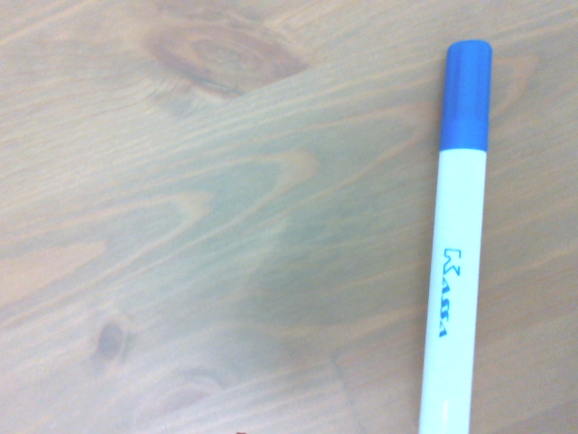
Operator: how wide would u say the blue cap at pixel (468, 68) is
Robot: 14 millimetres
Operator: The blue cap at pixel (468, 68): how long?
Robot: 35 millimetres
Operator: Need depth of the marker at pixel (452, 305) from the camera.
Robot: 172 millimetres
